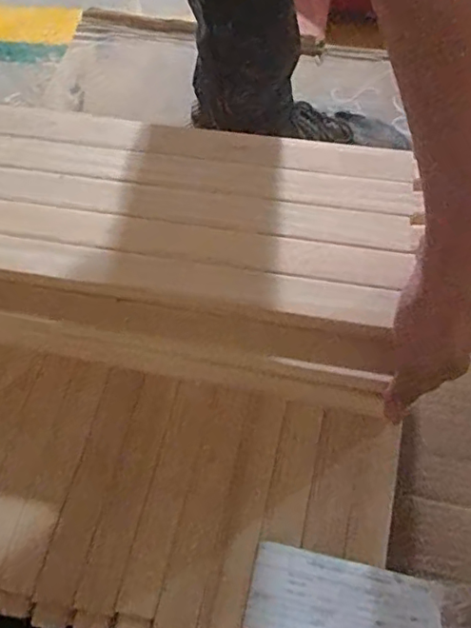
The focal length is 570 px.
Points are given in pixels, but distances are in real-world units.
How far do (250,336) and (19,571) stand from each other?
24.2 cm

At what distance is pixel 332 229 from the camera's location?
1.324 feet

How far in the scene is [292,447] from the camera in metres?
0.439

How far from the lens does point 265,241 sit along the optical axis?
0.401m

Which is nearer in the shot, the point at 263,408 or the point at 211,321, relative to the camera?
the point at 211,321

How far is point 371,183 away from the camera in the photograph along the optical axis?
417 mm

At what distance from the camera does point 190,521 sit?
425 mm

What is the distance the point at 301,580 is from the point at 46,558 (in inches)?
7.35

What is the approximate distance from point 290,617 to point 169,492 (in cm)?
12.1

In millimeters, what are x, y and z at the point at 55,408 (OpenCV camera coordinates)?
(-147, 77, 463)

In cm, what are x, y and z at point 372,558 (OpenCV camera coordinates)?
(9.7, 17.3, 40.9)

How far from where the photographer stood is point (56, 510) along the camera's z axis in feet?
1.429

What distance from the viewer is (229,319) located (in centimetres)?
39.1

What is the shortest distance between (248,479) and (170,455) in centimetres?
6.4

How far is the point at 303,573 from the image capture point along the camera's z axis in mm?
392

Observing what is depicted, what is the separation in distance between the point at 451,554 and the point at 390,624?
0.133m

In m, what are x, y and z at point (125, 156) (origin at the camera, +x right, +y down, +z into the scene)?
(-0.087, -0.124, 0.440)

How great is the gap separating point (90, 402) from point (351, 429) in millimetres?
209

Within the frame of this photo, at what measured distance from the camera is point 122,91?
0.854 metres
